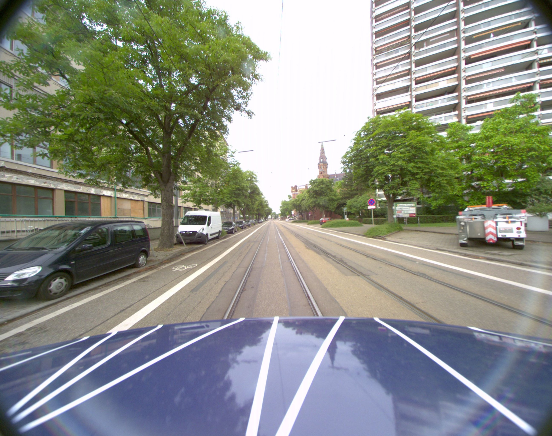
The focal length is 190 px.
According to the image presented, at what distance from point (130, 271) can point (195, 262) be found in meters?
2.22

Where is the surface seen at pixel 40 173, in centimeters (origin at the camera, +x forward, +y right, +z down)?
(1576, -1918, -380)

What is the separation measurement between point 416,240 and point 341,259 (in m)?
7.76

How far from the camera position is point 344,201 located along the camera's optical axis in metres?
41.2

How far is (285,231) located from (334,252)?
1401cm

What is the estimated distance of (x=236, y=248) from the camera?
11442 millimetres

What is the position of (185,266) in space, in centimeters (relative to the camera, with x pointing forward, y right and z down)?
(769, -364, 181)

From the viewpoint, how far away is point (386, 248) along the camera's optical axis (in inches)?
400

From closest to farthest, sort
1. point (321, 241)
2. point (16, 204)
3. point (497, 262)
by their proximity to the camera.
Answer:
1. point (497, 262)
2. point (321, 241)
3. point (16, 204)

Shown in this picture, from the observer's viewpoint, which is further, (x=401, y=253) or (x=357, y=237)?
(x=357, y=237)

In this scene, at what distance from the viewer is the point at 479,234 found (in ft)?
26.7

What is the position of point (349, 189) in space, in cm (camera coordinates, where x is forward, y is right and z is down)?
(4120, 1536, -658)

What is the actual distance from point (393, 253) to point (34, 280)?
36.7 feet

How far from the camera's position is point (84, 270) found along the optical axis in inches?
197

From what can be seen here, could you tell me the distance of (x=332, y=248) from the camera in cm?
1019

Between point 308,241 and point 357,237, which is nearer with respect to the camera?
point 308,241

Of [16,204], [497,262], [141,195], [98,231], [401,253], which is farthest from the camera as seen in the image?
[141,195]

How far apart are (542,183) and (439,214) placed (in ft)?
28.9

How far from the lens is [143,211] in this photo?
28.5 metres

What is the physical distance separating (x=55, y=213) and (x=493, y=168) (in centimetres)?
4448

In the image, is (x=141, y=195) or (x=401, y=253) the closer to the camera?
(x=401, y=253)

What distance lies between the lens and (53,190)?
16836mm

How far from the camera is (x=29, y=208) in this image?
17134 mm
